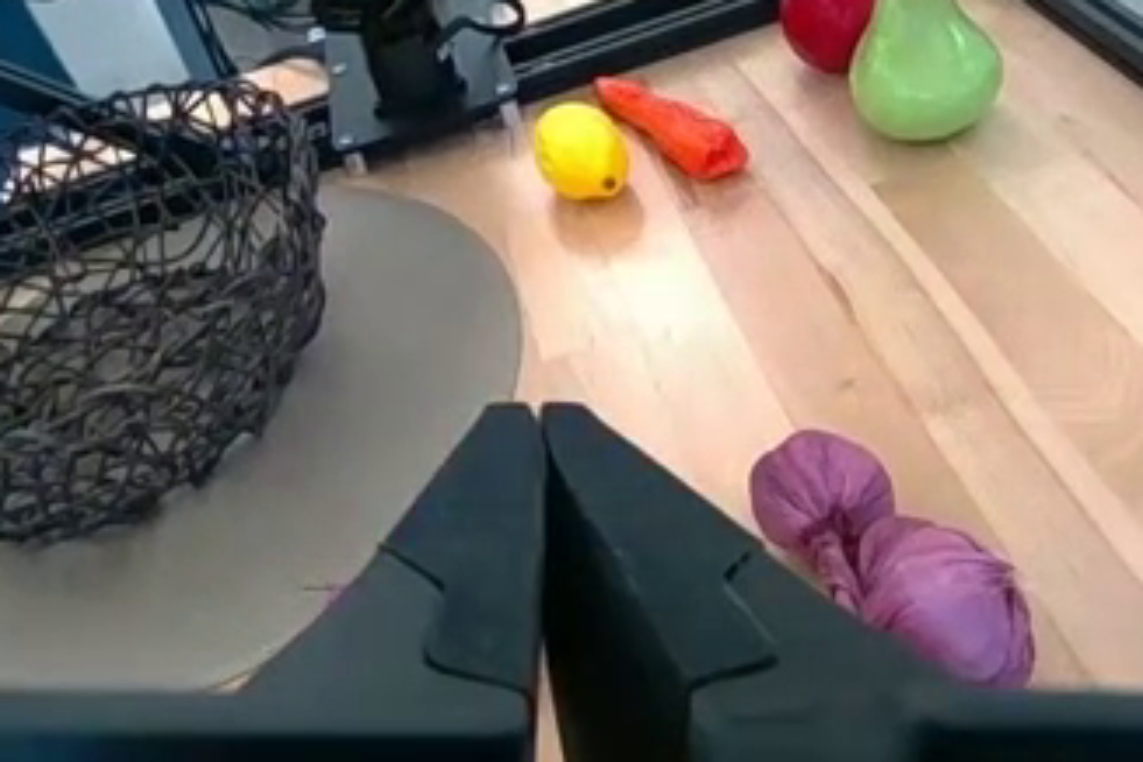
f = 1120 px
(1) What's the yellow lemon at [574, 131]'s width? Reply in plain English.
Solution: The width of the yellow lemon at [574, 131] is 0.049 metres.
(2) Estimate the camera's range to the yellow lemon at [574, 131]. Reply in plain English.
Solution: Measured from the camera, the yellow lemon at [574, 131] is 0.632 metres away.
